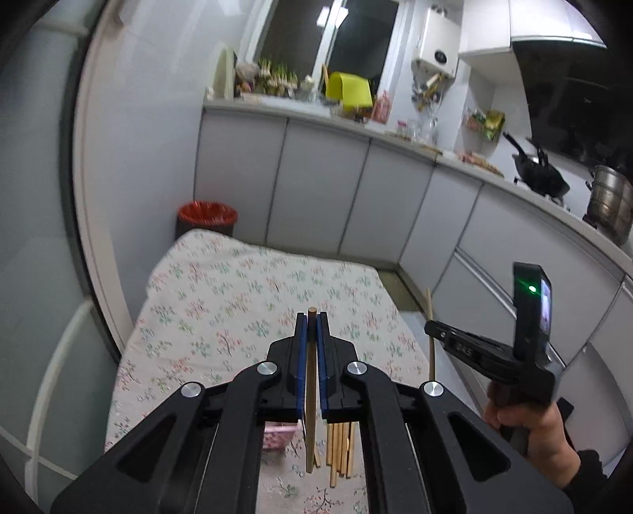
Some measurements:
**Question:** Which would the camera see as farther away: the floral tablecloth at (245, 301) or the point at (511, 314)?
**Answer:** The point at (511, 314) is the more distant one.

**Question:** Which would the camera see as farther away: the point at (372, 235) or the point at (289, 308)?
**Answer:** The point at (372, 235) is the more distant one.

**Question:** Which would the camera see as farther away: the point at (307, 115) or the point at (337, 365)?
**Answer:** The point at (307, 115) is the more distant one.

